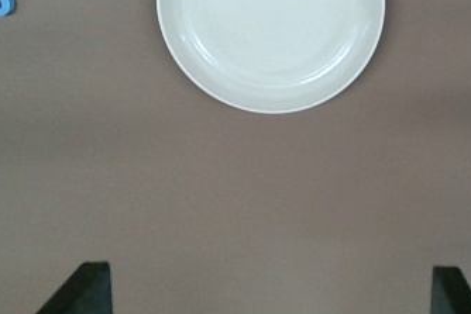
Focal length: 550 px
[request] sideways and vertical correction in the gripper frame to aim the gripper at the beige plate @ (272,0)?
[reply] The gripper should go 2.1 centimetres left and 9.2 centimetres up.
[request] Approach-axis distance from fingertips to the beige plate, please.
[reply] Still 33.9 centimetres.
